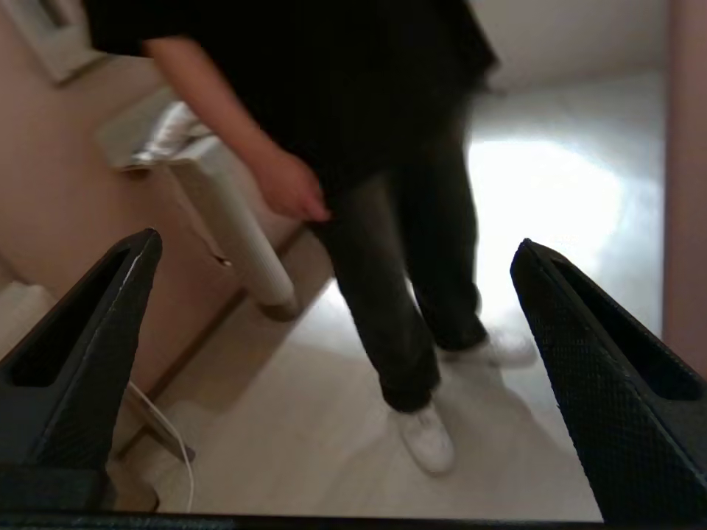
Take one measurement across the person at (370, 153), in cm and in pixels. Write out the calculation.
Real size ≈ 46.3 cm
Opposite edges: (288, 217), (495, 57)
Size in the image = √((495 - 288)² + (217 - 57)²) = 262 px
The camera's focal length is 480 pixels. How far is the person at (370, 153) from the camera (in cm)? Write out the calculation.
Depth = focal length · real size / size in the image = 480 · 46.3 / 262 = 84.8 cm
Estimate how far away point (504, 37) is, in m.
2.481
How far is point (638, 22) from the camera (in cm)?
215.0
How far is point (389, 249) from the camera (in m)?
0.952
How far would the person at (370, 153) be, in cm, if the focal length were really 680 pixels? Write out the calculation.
Depth = focal length · real size / size in the image = 680 · 46.3 / 262 = 120.2 cm
